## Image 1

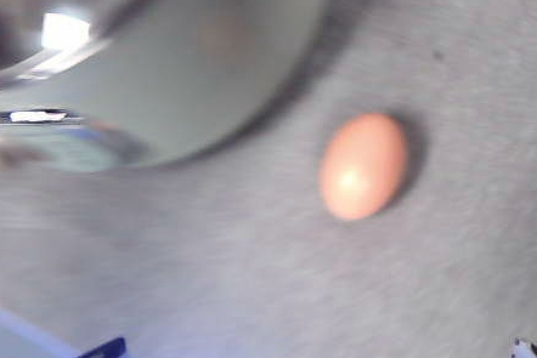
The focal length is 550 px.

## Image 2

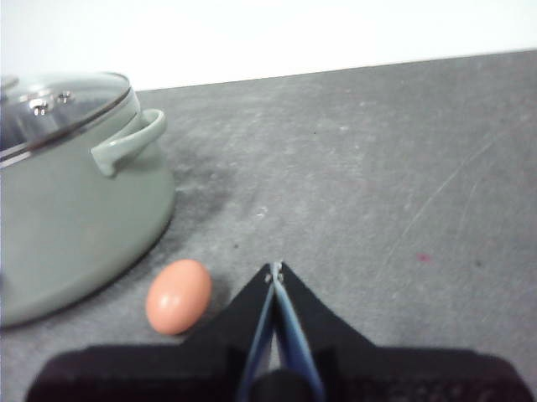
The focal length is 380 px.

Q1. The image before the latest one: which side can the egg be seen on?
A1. right

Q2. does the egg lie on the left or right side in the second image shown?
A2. left

